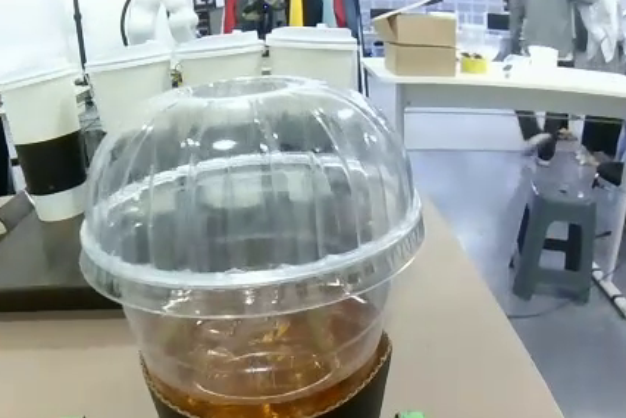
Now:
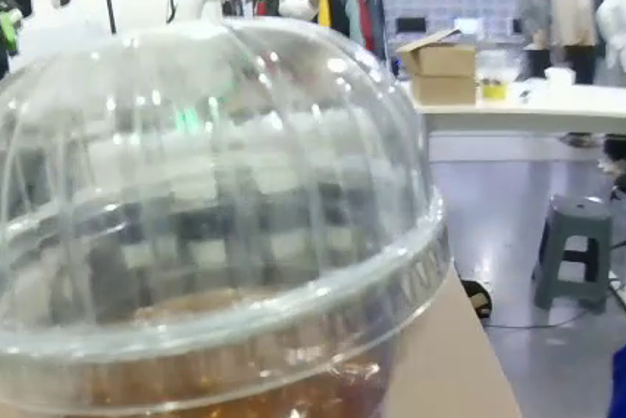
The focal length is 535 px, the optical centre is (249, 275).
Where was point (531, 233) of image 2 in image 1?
[508, 220]
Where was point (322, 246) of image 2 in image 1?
moved
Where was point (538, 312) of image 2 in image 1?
[517, 301]
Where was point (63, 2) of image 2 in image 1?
out of view
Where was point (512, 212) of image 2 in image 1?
[487, 201]
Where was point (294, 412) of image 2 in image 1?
moved
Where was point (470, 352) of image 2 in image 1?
[477, 314]
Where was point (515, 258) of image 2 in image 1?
[491, 246]
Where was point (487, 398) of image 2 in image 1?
[506, 374]
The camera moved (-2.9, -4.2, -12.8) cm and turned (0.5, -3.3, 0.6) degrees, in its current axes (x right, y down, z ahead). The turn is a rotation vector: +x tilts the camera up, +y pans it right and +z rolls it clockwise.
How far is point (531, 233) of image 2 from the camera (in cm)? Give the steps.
Same point in image 1: (508, 220)
Lens distortion: too large to triangulate
Depth by eye ≈ 257.8 cm
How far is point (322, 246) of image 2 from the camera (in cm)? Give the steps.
Same point in image 1: it moved, so can't triangulate
Depth by eye ≈ 7.8 cm
